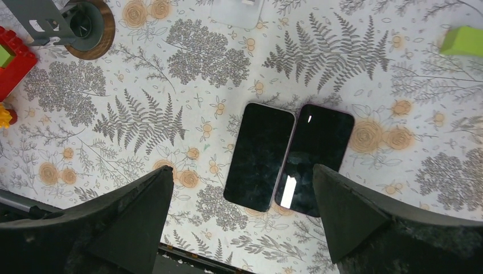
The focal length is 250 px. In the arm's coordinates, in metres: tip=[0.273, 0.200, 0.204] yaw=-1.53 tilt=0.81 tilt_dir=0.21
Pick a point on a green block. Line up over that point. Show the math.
Green block: pixel (463, 39)
Where the gripper would land: (269, 141)
Gap right in the picture ~ 0.215 m
Gap up in the picture ~ 0.115 m
Picture right, in the arm's axes = (cos(yaw), sin(yaw)) = (cos(-1.53), sin(-1.53)) = (0.041, -0.999)
Picture up, in the arm's axes = (-sin(yaw), cos(yaw)) = (0.999, 0.041)
Move = gap right * picture right + gap up * picture up = 0.215 * (0.041, -0.999) + 0.115 * (0.999, 0.041) = (0.124, -0.210) m
Goal = tip + move = (0.273, 0.200) + (0.124, -0.210) = (0.397, -0.010) m
Length of the move = sqrt(0.124**2 + (-0.210)**2) = 0.244 m
Lined up to begin with (within 0.02 m)? 0.244 >= 0.02, so no
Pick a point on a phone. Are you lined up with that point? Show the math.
Phone: pixel (267, 123)
Where the gripper would land: (269, 141)
Gap right in the picture ~ -0.003 m
Gap up in the picture ~ 0.025 m
Picture right, in the arm's axes = (cos(yaw), sin(yaw)) = (cos(-1.53), sin(-1.53)) = (0.041, -0.999)
Picture up, in the arm's axes = (-sin(yaw), cos(yaw)) = (0.999, 0.041)
Move = gap right * picture right + gap up * picture up = -0.003 * (0.041, -0.999) + 0.025 * (0.999, 0.041) = (0.025, 0.004) m
Goal = tip + move = (0.273, 0.200) + (0.025, 0.004) = (0.298, 0.204) m
Length of the move = sqrt(0.025**2 + 0.004**2) = 0.025 m
Lined up (within 0.02 m)? 0.025 >= 0.02, so no
